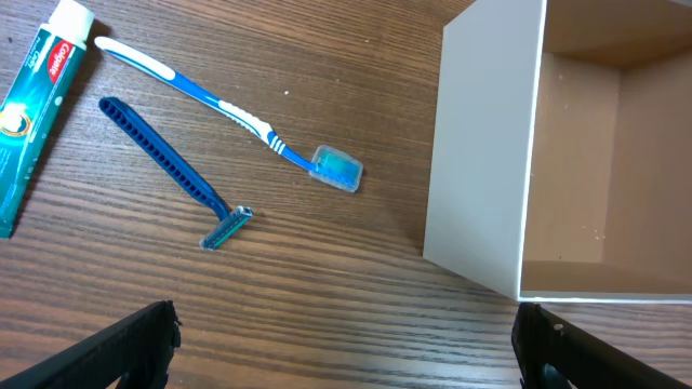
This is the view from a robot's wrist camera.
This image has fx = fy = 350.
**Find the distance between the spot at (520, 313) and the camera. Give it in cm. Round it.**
It's about 9 centimetres away.

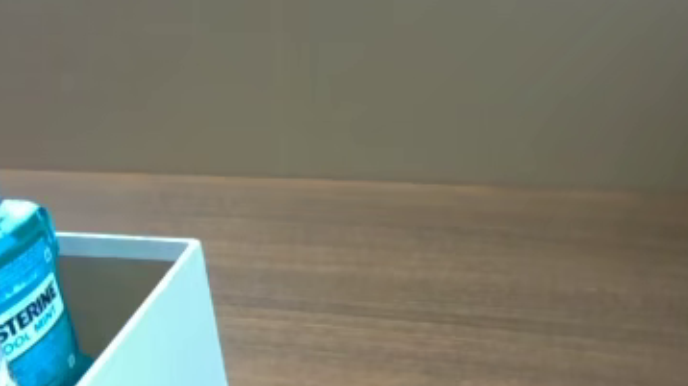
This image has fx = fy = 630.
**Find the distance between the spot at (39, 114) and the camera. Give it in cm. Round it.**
It's about 69 centimetres away.

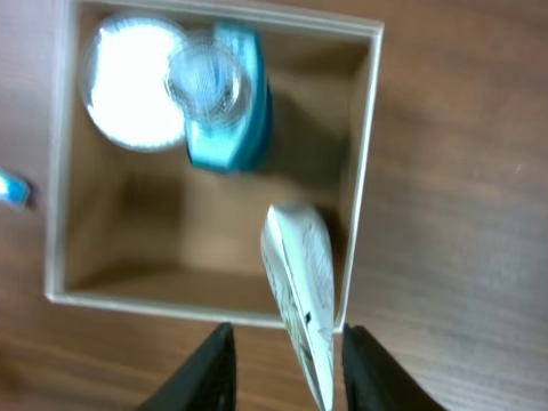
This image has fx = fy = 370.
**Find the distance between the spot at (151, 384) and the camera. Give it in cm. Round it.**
It's about 35 centimetres away.

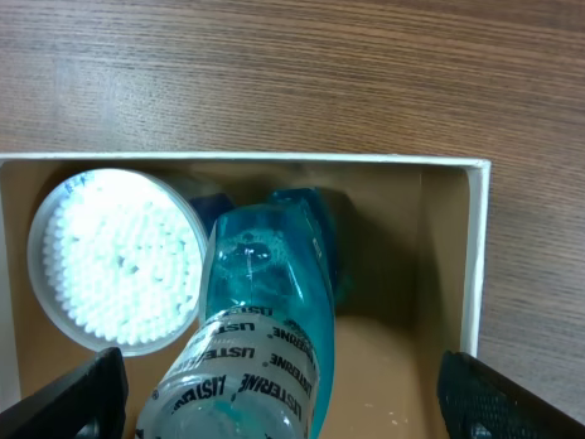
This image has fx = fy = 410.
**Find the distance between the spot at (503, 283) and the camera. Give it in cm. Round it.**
It's about 23 centimetres away.

